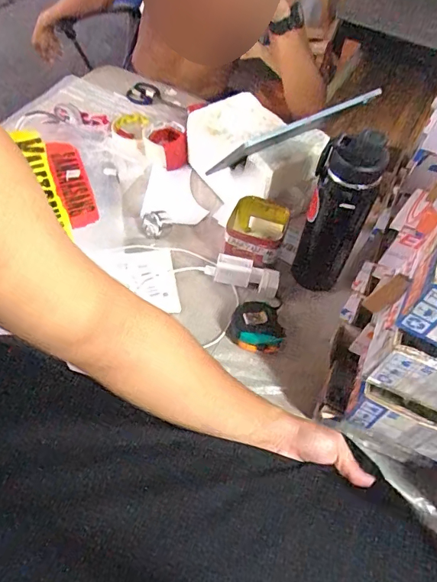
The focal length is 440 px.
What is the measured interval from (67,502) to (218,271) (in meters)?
0.403

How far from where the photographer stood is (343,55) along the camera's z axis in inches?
54.62

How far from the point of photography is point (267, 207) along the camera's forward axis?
2.385 ft

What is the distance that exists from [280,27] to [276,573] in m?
0.955

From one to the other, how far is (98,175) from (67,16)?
881mm

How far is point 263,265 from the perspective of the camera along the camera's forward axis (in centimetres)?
71.9

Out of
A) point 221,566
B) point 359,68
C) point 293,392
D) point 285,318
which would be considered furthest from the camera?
point 359,68

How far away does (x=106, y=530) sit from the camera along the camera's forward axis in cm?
44.2

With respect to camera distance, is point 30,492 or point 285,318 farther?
point 285,318

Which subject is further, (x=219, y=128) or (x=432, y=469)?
(x=219, y=128)

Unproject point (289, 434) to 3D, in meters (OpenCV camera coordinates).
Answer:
(0.079, 0.160, 0.487)

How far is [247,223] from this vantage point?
0.762 m

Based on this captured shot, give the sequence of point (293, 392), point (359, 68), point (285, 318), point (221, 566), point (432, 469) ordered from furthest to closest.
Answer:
point (359, 68)
point (285, 318)
point (293, 392)
point (432, 469)
point (221, 566)

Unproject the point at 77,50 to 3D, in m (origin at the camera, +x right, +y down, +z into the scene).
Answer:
(-0.473, -0.809, 1.463)

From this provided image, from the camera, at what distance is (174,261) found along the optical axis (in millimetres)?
757

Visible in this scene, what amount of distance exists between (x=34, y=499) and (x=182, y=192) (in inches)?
23.64

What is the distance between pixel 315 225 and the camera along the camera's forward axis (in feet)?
2.465

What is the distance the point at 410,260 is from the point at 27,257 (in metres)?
0.425

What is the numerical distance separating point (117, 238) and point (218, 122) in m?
0.294

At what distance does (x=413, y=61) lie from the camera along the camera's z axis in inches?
47.88

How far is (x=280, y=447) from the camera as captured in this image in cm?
48.4

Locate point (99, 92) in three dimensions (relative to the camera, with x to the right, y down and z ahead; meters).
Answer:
(-0.289, -0.484, 1.060)
